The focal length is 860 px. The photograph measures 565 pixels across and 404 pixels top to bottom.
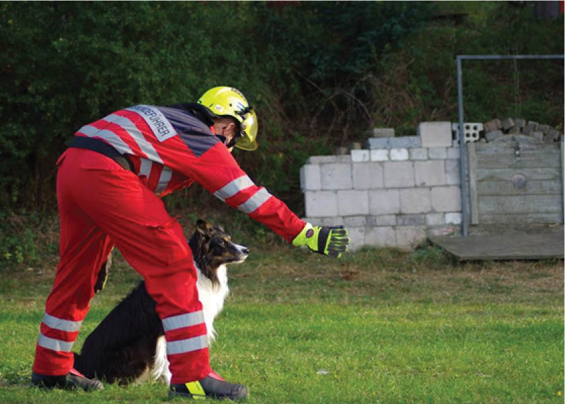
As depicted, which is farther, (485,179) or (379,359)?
(485,179)

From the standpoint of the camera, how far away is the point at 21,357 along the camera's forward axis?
6.67m

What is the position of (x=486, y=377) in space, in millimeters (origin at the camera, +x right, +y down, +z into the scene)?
(1437, 1236, 6023)

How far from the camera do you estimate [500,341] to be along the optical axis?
779 cm

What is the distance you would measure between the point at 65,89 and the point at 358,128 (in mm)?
5982

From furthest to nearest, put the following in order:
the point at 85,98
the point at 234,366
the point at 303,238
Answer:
the point at 85,98 → the point at 234,366 → the point at 303,238

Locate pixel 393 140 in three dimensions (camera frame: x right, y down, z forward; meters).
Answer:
(1.95, -1.08, 14.97)

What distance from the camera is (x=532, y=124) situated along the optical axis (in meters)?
15.2

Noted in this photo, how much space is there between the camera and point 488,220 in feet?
49.4

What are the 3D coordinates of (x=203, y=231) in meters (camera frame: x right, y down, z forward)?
(-0.54, 0.20, 5.82)

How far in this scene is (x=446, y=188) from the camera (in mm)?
15008

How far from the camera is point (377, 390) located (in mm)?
5496

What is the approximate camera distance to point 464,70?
57.4 ft

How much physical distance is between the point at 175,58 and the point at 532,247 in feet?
21.5

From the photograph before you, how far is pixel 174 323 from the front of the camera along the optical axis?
16.0 ft

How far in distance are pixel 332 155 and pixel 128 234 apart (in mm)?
11273

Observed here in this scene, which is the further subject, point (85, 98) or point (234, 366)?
point (85, 98)

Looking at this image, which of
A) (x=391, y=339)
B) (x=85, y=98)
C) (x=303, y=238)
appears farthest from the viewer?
(x=85, y=98)

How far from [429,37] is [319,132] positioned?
3265 mm

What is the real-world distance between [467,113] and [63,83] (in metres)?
7.56

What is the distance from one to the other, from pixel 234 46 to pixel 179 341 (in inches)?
502

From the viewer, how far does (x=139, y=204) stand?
16.1 feet
